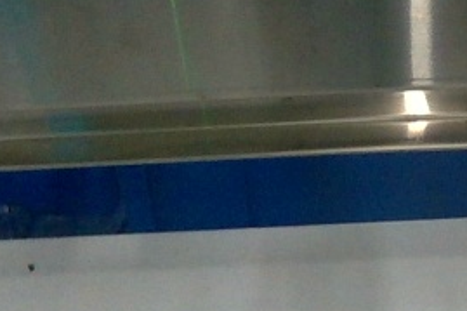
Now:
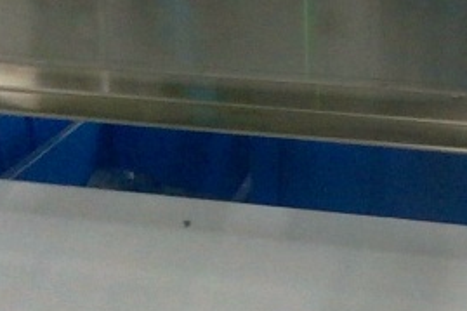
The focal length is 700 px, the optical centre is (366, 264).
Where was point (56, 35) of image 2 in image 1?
out of view
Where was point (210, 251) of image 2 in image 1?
[66, 295]
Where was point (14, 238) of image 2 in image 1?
out of view
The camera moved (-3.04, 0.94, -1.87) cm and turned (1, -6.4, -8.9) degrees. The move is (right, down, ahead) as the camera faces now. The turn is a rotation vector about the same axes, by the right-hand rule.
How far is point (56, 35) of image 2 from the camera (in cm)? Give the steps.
Match in image 1: out of view, so can't triangulate
Depth by eye: about 36.4 cm
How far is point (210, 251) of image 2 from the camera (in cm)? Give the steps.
Match in image 1: (66, 295)
Lens distortion: small
Without the rotation = (66, 295) rotated by (-1, 6.4, 8.9) degrees = (152, 267)
Shift in x = 152 - 210 = -58 px
Pixels from centre = 152 - 366 = -214 px
Depth = (focal length * move right - pixels from centre * move ahead) / shift = (700 * (-3.04) - (-214) * (-1.87)) / (-58) = (-2128 - 400.18) / (-58) = -2528.18 / (-58) = 43.6 cm
